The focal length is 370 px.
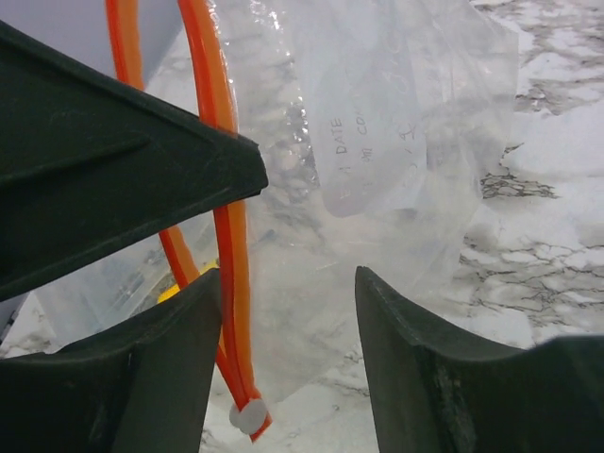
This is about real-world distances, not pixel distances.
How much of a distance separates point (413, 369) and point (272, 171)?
1.192ft

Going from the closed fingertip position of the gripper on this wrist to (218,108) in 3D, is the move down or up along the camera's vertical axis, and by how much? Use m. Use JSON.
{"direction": "up", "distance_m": 0.055}

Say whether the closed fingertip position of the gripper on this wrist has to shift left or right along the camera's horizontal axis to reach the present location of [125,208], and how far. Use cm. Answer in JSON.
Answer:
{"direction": "left", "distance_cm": 4.1}

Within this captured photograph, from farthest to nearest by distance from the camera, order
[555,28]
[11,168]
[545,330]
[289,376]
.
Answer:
[555,28] → [289,376] → [545,330] → [11,168]

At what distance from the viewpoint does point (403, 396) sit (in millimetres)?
80

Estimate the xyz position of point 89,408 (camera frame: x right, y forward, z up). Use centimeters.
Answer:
(-3.3, 5.6, -2.8)

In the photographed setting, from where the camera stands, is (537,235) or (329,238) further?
(329,238)

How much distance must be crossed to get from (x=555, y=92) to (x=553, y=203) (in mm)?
112

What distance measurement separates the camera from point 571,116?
0.323 meters

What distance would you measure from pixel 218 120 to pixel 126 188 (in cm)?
3.2

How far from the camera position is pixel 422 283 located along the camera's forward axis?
0.317 m

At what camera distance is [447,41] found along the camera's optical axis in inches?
15.46

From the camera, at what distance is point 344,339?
1.061ft

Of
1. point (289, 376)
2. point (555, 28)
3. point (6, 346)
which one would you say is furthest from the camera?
point (6, 346)

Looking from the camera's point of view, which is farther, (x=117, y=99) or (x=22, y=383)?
(x=117, y=99)

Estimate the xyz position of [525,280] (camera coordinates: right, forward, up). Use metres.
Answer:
(0.174, 0.290, -0.041)

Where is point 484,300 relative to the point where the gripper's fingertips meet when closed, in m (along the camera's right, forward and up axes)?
(0.150, 0.146, -0.038)

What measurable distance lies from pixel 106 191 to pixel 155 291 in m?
0.332

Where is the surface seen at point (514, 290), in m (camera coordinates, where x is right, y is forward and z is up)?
(0.166, 0.290, -0.049)

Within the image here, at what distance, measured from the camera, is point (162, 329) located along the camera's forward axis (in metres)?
0.087

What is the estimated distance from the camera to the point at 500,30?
379mm

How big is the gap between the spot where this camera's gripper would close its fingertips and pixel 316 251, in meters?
0.215

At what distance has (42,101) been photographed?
0.085m

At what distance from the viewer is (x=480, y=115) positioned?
35.3 cm

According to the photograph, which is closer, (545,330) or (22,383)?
(22,383)

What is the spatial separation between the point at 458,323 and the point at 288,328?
0.148 meters

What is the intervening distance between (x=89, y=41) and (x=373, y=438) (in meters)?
0.614
